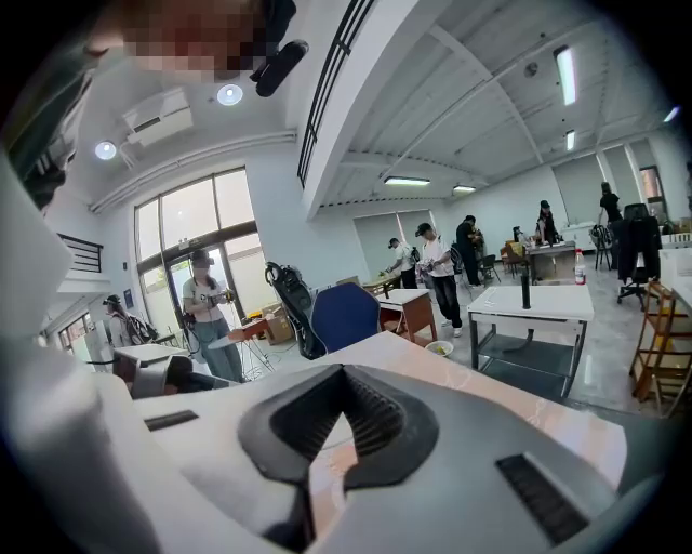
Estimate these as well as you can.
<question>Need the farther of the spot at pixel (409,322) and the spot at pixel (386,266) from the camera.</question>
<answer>the spot at pixel (386,266)</answer>
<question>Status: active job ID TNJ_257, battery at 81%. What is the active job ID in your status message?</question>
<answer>The active job ID is TNJ_257.</answer>
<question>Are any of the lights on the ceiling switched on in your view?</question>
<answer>Yes, several of the ceiling lights are on.</answer>
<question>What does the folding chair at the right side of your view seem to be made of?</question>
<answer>It seems to be made of wood.</answer>
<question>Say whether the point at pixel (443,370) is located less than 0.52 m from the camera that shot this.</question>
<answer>yes</answer>
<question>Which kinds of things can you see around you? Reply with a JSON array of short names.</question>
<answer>["people", "tables", "chairs", "bottles", "windows", "ceiling lights", "railing", "bowl", "gripper jaws"]</answer>
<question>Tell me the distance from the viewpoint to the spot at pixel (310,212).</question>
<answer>3.26 m</answer>
